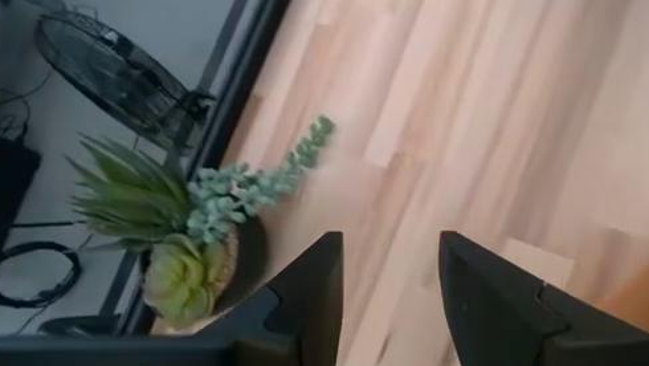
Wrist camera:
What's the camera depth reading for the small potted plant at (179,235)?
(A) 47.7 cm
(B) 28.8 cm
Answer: (B) 28.8 cm
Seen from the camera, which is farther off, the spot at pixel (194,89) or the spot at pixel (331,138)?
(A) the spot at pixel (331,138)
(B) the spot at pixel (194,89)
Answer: (B) the spot at pixel (194,89)
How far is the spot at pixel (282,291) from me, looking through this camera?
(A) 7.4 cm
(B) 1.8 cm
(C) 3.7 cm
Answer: (A) 7.4 cm
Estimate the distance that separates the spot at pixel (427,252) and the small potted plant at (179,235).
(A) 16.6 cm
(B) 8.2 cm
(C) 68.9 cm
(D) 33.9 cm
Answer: (A) 16.6 cm
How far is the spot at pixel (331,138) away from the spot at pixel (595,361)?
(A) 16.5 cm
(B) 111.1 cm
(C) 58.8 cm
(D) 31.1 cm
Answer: (D) 31.1 cm
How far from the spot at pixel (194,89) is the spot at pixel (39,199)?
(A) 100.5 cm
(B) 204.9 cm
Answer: (A) 100.5 cm
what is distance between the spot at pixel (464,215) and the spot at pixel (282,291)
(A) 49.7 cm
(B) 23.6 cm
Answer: (B) 23.6 cm
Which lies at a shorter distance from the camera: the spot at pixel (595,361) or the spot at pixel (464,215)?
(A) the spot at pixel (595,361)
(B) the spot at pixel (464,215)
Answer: (A) the spot at pixel (595,361)
